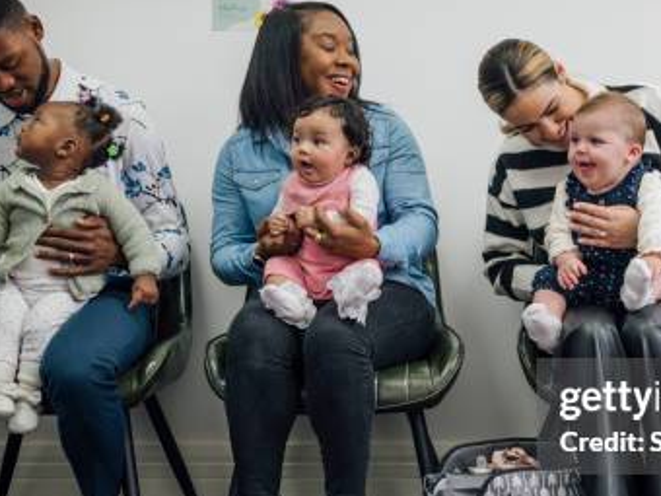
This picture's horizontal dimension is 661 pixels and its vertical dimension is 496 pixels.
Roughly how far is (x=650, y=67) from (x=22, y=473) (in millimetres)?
2021

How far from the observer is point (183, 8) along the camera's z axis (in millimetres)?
2502

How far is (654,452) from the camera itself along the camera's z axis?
148 cm

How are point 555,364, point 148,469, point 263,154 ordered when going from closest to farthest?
point 555,364, point 263,154, point 148,469

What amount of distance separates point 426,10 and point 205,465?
1.37m

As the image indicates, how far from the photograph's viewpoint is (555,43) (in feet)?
7.85

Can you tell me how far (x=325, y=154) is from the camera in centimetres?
188

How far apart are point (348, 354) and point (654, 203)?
0.65m

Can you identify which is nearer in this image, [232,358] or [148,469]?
[232,358]

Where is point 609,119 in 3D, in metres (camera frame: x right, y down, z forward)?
(0.54, -0.25, 1.70)

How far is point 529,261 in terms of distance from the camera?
1981mm

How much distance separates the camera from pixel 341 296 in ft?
5.70

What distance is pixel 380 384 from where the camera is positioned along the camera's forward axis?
180 centimetres

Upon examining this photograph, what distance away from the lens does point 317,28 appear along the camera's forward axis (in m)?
2.10

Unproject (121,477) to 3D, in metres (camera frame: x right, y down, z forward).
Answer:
(-0.43, 0.47, 1.88)

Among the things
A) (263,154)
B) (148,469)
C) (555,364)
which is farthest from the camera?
(148,469)

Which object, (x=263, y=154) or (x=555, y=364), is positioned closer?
(x=555, y=364)

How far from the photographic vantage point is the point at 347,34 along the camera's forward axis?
212cm

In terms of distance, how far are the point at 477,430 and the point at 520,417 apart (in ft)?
0.41

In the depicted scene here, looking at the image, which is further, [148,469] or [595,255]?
[148,469]

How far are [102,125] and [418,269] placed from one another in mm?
772

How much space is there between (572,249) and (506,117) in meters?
0.32

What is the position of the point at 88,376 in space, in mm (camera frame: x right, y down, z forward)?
(-463, 249, 1785)
